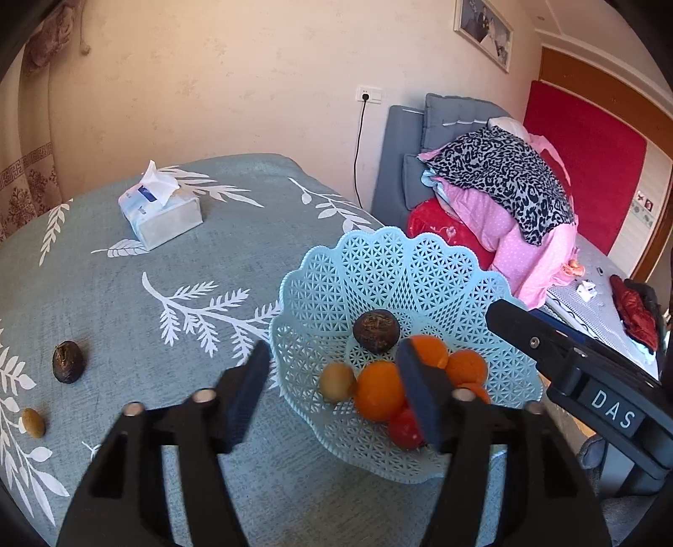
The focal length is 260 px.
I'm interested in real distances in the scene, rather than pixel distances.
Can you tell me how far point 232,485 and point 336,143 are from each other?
4.625 ft

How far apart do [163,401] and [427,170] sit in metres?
1.48

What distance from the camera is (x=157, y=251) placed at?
26.4 centimetres

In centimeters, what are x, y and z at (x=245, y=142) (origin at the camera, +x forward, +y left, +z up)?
(98.3, 38.9, 59.8)

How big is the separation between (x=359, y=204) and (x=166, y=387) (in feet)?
5.14

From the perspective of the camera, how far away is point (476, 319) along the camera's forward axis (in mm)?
220

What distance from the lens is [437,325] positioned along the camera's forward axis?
0.771 feet

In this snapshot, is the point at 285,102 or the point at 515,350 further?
the point at 285,102

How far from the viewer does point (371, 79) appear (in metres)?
1.08

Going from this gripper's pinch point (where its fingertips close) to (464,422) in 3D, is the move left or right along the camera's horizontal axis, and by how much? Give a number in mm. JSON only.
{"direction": "right", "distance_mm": 40}

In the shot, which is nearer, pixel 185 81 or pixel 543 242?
pixel 185 81

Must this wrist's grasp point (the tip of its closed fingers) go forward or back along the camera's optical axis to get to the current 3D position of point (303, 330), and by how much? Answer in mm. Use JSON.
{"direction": "forward", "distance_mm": 59}

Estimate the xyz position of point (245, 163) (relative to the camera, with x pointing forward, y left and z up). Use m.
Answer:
(0.451, 0.172, 0.222)

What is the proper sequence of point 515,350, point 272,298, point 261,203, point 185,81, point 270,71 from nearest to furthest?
1. point 515,350
2. point 272,298
3. point 261,203
4. point 185,81
5. point 270,71

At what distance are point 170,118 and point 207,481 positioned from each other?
1136 millimetres

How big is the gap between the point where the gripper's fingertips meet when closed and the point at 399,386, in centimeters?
6.5

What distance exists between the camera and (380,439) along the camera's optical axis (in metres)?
0.15

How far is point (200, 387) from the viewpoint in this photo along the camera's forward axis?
16.6 centimetres

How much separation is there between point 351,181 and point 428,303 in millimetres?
1359

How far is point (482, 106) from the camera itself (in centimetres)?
133.2

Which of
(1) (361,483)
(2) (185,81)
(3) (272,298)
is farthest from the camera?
(2) (185,81)

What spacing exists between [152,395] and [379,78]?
156.6 cm

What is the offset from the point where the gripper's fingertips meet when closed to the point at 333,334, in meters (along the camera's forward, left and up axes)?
(0.082, 0.000, -0.012)

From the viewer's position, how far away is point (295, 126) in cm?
106.6

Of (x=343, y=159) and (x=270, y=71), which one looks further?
(x=343, y=159)

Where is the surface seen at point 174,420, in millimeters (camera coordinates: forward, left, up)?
(62, 51, -46)

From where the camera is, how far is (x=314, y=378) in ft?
0.54
